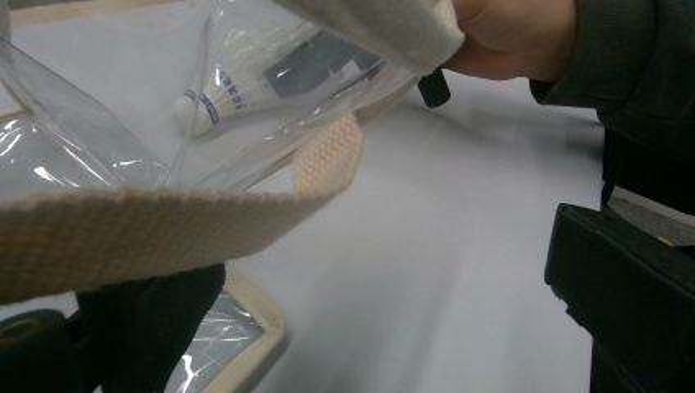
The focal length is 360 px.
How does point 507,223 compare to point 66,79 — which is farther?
point 66,79

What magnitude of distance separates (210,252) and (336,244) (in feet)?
0.46

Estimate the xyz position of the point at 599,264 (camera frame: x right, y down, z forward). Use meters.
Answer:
(0.051, 0.014, 0.071)

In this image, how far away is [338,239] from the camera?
0.663 feet

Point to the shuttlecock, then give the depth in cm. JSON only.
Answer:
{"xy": [204, 102], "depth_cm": 27.2}

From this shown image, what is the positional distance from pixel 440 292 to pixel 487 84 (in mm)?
294

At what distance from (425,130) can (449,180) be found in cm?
6.5

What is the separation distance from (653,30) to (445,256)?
0.22 meters

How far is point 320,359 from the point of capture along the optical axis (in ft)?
0.50

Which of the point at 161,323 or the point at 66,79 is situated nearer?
the point at 161,323

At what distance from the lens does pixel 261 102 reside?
28.4cm

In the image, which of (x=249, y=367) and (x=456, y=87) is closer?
(x=249, y=367)

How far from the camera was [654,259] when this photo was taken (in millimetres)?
62

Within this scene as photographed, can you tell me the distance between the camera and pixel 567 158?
0.31 meters

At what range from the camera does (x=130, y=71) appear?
11.73 inches

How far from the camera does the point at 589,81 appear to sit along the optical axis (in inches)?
10.37

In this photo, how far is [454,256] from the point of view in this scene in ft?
0.68

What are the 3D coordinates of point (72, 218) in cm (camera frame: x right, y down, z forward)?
(-3.2, 0.3, 4.1)
